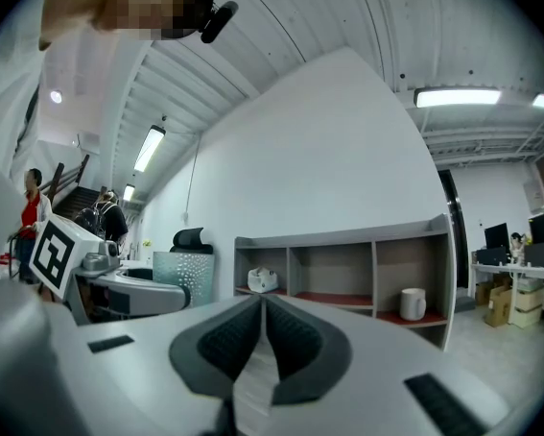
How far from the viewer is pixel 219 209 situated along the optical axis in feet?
3.65

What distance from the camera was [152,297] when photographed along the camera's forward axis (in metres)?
0.09

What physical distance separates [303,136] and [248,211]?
0.58 meters

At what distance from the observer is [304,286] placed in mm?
623

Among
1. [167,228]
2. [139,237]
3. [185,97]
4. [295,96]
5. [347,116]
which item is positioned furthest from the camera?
[139,237]

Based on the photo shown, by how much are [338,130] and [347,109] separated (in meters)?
0.17

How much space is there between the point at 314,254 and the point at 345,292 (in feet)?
0.69

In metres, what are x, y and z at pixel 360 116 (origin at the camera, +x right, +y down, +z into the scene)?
(0.477, -0.540, 0.630)

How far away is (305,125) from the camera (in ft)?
2.67

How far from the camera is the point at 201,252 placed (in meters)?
0.99

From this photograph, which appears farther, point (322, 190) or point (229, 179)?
point (229, 179)

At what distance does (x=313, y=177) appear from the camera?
72.3cm

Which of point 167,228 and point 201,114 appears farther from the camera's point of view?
point 167,228

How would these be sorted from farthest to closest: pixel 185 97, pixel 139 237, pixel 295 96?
pixel 139 237, pixel 185 97, pixel 295 96

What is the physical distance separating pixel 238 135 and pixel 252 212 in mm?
799

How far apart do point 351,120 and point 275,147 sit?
482 millimetres

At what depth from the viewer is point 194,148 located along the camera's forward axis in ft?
5.93

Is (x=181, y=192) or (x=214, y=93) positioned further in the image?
(x=181, y=192)

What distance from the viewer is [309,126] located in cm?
79.8

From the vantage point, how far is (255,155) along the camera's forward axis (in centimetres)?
100.6

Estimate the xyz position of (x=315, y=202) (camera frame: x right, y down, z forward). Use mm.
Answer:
(209, -77, 691)

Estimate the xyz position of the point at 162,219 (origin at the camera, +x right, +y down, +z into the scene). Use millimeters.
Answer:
(-1795, 11, 2014)

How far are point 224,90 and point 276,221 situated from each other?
164.1 cm
